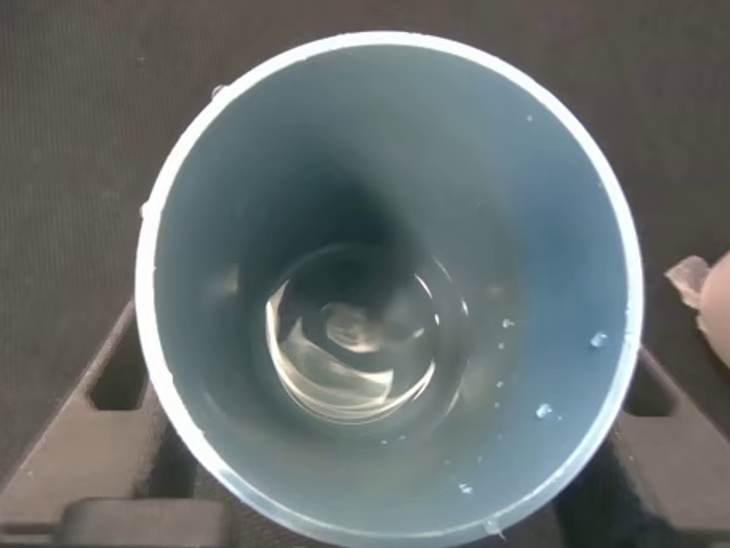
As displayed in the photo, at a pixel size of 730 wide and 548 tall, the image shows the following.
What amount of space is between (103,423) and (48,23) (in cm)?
19.2

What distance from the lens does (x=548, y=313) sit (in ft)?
0.335

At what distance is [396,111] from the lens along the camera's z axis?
0.325 feet

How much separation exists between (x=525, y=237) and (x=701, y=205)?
0.498ft

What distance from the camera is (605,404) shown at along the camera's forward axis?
0.076m

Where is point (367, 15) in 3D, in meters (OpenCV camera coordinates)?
(0.001, -0.109, 0.220)

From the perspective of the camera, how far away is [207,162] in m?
0.082

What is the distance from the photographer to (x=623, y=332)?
3.11 inches

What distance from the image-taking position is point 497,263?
0.121 metres

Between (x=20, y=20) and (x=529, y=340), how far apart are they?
22.6 centimetres

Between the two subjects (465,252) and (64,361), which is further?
(64,361)

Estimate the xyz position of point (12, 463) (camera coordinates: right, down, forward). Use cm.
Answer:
(-11.0, 5.9, 15.3)

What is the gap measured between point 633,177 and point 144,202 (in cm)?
19.1

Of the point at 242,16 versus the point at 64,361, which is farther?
the point at 242,16

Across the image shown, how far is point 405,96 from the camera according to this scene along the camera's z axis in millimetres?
95

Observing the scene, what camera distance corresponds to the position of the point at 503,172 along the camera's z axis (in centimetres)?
10.1

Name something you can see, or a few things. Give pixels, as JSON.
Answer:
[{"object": "little clear water", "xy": [352, 337]}, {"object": "cup", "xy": [296, 157]}]

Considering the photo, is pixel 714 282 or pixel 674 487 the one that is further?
pixel 714 282
